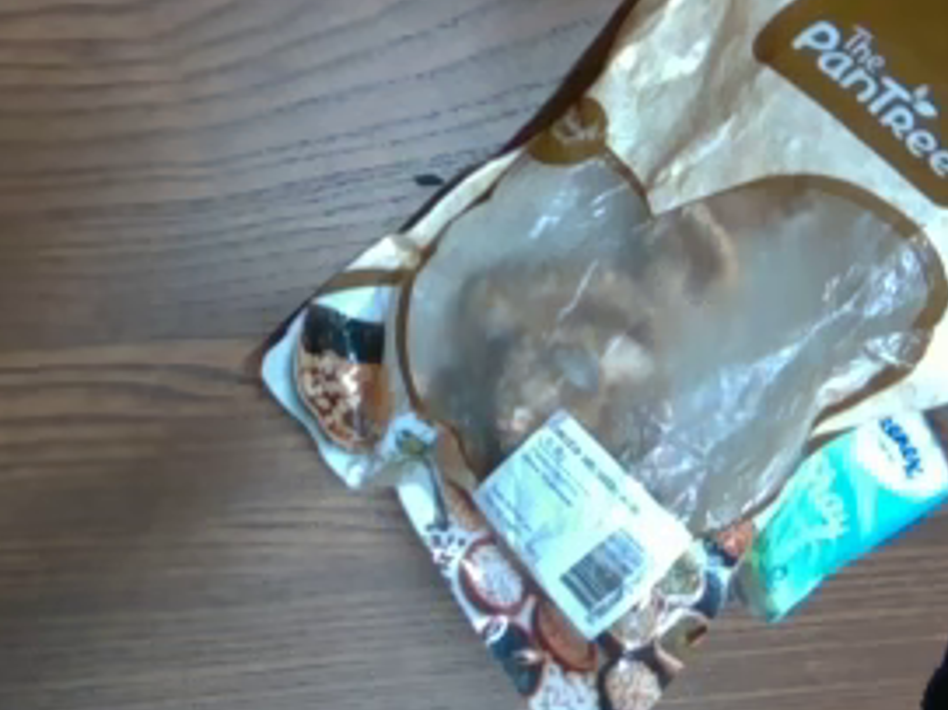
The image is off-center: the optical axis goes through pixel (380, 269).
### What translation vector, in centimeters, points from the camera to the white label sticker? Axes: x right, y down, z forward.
(5.6, 7.0, 29.2)

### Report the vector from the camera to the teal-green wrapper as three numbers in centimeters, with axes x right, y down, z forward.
(14.6, 6.2, 33.4)

